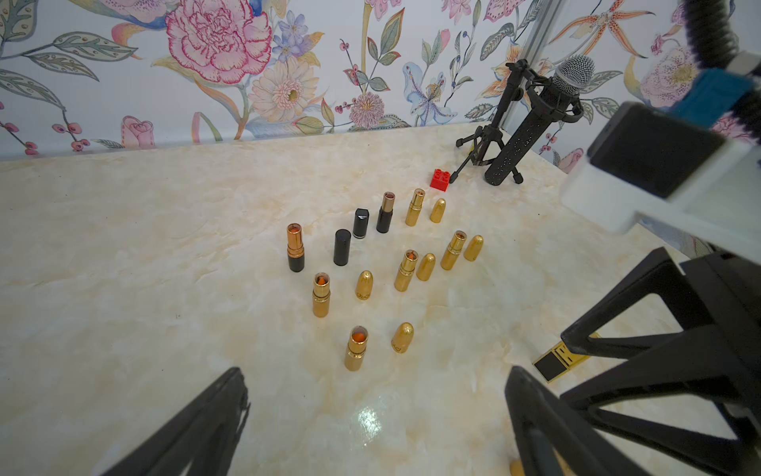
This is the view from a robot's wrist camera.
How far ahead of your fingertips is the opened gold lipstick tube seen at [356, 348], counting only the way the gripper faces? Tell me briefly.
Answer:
The opened gold lipstick tube seen at [356, 348] is 10.9cm ahead.
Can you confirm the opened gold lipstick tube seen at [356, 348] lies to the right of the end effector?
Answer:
no
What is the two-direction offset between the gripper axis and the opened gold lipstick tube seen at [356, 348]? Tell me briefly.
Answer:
It's 1.9cm to the left and 11.0cm down.
